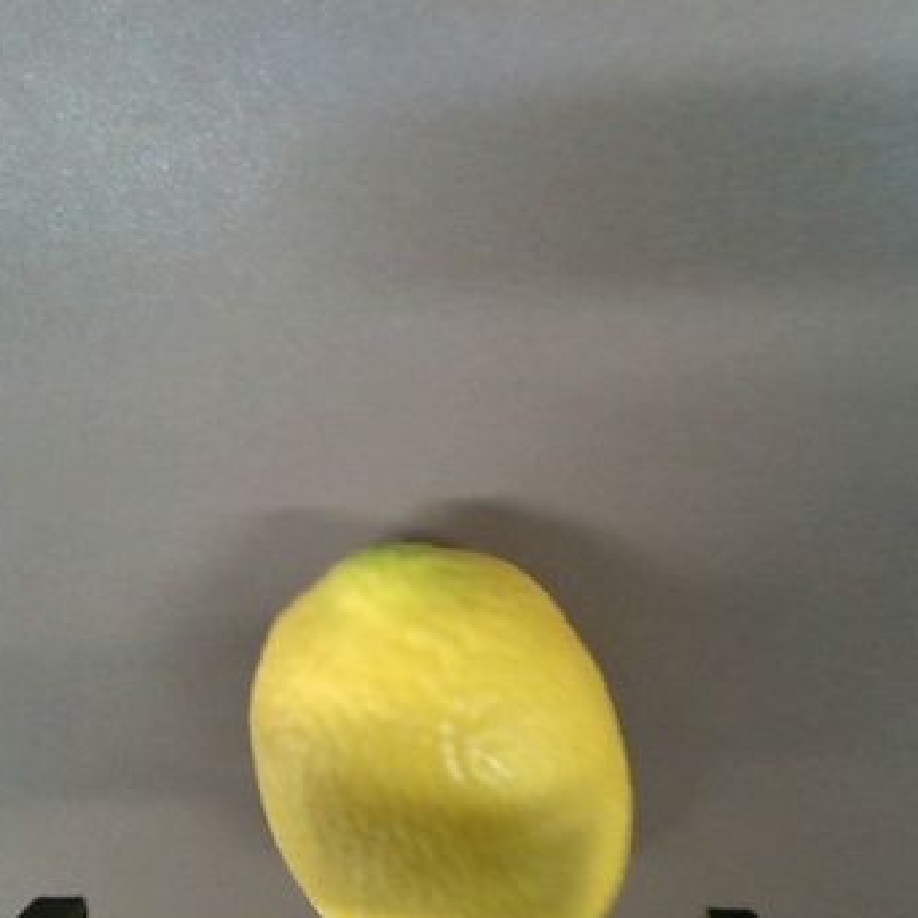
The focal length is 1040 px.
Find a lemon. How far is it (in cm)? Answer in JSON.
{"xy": [438, 752], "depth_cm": 16.1}
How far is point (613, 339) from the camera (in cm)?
19.1
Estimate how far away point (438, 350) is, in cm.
19.2
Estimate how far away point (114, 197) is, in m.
0.183
